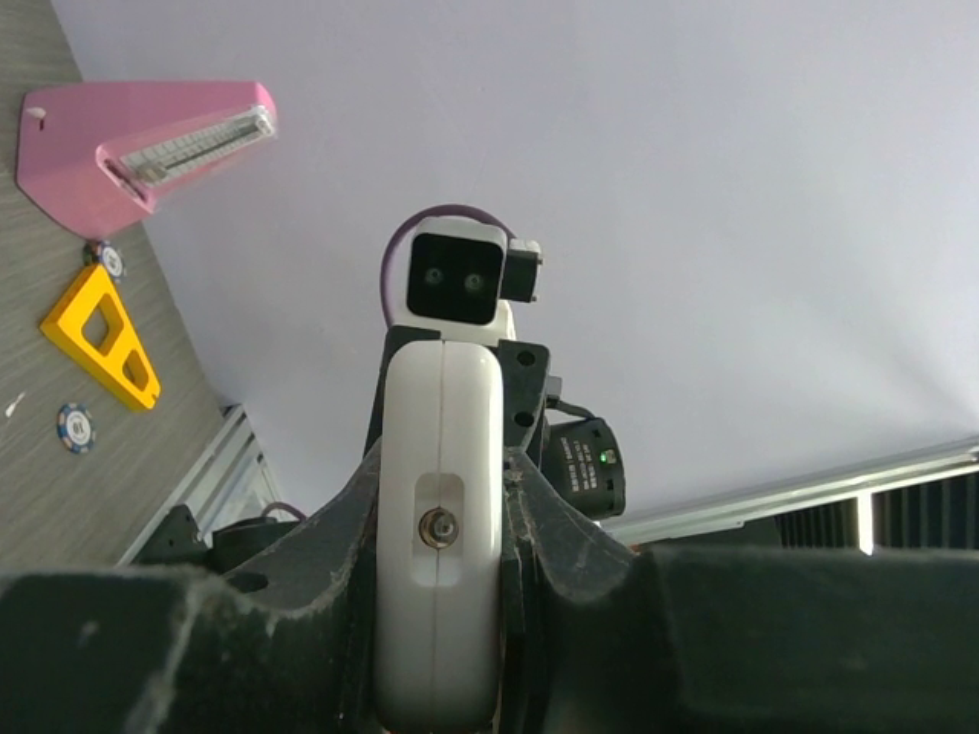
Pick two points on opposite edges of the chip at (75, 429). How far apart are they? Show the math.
Physical size: about 4.0 cm
Endpoints: (68, 403), (82, 452)
Size in pixels = sqrt((82 - 68)^2 + (452 - 403)^2) = 51 px
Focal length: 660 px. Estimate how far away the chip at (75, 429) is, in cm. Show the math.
Distance from the camera = focal length * physical size / size in pixels = 660 * 4.0 / 51 = 51.8 cm
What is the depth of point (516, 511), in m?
0.100
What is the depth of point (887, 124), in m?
0.723
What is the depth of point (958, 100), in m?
0.715
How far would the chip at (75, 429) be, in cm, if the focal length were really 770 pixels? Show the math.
Distance from the camera = focal length * physical size / size in pixels = 770 * 4.0 / 51 = 60.4 cm
